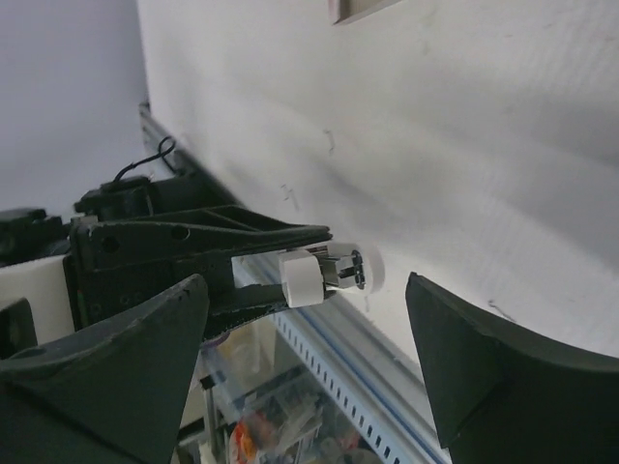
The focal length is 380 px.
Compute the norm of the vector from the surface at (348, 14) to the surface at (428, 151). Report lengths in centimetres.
roughly 9.6 cm
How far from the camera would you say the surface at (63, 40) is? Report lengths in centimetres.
60.0 cm or so.
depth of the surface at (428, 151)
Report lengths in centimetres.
Somewhere near 20.5 cm.
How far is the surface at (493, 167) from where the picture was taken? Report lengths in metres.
About 0.177 m.
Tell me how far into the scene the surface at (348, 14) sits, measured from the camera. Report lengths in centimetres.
About 22.1 cm from the camera.
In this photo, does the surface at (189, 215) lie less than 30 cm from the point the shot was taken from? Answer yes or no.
Yes.
